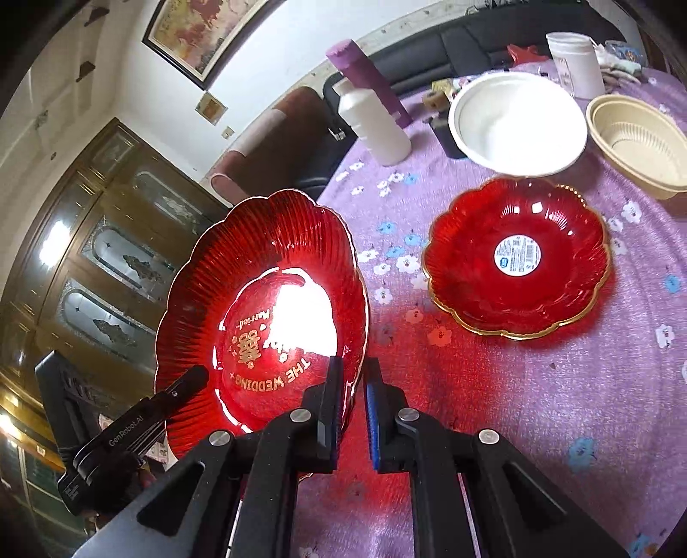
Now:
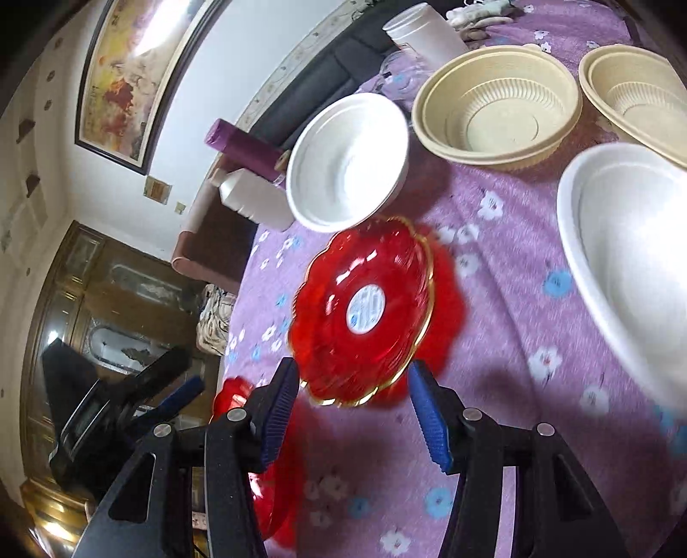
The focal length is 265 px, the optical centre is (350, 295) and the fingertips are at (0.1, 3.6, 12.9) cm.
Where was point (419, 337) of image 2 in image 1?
[592, 297]
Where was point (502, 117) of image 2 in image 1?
[637, 153]
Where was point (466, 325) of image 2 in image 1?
[616, 292]
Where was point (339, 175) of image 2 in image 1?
[492, 131]
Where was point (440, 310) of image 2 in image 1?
[608, 275]
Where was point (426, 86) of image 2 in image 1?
[597, 100]
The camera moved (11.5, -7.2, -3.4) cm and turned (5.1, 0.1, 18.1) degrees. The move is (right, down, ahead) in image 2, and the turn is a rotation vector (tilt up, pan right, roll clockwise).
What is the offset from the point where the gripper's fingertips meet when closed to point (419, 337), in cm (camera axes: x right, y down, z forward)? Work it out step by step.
In image 1: (592, 297)
Lens distortion: too large to triangulate
Depth by eye ≈ 15.1 cm
Right of the camera ≈ 4.1 cm
Down from the camera ≈ 2.5 cm
Offset = (right, down, depth) - fingertips = (4.1, 2.5, 15.1) - (0.1, 3.6, 12.9) = (4.0, -1.1, 2.2) cm
Would the fingertips close on that exact spot? no
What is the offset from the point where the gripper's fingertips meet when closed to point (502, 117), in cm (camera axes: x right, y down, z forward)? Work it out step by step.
In image 1: (637, 153)
Lens distortion: too large to triangulate
Depth by eye ≈ 16.8 cm
Right of the camera ≈ 13.6 cm
Down from the camera ≈ -15.9 cm
Offset = (right, down, depth) - fingertips = (13.6, -15.9, 16.8) - (0.1, 3.6, 12.9) = (13.5, -19.5, 3.9) cm
Would the fingertips close on that exact spot? no
